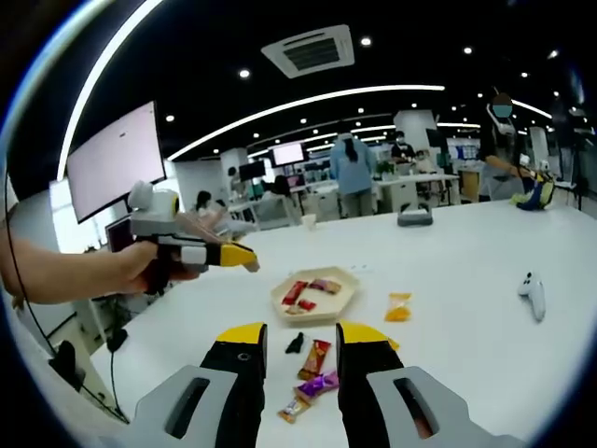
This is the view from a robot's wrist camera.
### Need to know the nearer one: the red packet at x=316, y=356 or the black packet at x=295, y=343.
A: the black packet B: the red packet
B

### depth check: the spot at pixel x=246, y=265 vs the spot at pixel x=302, y=135, which is farther
A: the spot at pixel x=246, y=265 B: the spot at pixel x=302, y=135
B

### What distance separates the black packet at x=295, y=343 from the purple packet at x=316, y=384?
A: 2.1 inches B: 4.3 inches
B

### Which object lies further away from the lens, the tray at x=340, y=297 or the purple packet at x=316, y=384?
A: the tray B: the purple packet
A

### What depth does the camera see the spot at pixel x=276, y=105 at?
A: 131.6 inches B: 194.9 inches
A

### The spot at pixel x=322, y=66 is how far from the camera?
A: 74.9 inches B: 148.0 inches
A

### Estimate the camera's range to the spot at pixel x=270, y=389.
A: 9.1 inches B: 17.4 inches C: 4.7 inches D: 33.3 inches
A

### what's the real distance the spot at pixel x=322, y=66 to the spot at pixel x=302, y=135
A: 83.8 inches B: 57.5 inches C: 122.1 inches
C

